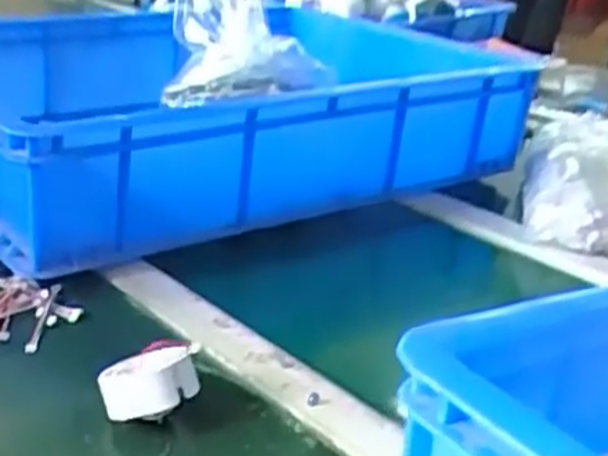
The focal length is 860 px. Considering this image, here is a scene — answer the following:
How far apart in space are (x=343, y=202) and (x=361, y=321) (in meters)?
0.113

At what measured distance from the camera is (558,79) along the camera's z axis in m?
1.344

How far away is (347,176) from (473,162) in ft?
0.550

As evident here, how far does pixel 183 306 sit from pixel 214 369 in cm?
8.3

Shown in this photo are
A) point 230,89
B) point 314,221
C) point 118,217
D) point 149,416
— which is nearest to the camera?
point 149,416

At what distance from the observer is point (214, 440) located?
482 mm

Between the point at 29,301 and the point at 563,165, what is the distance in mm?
502

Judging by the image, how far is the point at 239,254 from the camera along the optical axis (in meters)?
0.732

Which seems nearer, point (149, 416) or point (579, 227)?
point (149, 416)

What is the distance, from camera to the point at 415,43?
3.366 ft

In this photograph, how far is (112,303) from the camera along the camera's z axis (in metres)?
0.620

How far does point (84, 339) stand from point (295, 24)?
0.638m

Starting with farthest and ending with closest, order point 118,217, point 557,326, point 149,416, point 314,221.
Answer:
point 314,221, point 118,217, point 149,416, point 557,326

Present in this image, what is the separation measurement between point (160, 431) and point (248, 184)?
27.5 cm

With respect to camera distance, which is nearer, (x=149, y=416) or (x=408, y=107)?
(x=149, y=416)

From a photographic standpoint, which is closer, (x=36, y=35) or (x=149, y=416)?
(x=149, y=416)

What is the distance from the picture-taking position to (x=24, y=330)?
0.584 m

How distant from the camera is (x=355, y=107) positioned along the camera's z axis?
0.751m

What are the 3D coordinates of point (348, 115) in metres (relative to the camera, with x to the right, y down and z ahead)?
(0.038, -0.096, 0.748)

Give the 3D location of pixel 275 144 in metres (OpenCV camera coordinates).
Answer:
(-0.024, -0.069, 0.710)

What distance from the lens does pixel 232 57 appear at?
920 mm

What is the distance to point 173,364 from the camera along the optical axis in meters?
0.479

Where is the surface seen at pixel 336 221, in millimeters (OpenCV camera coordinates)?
(29, -6, 803)
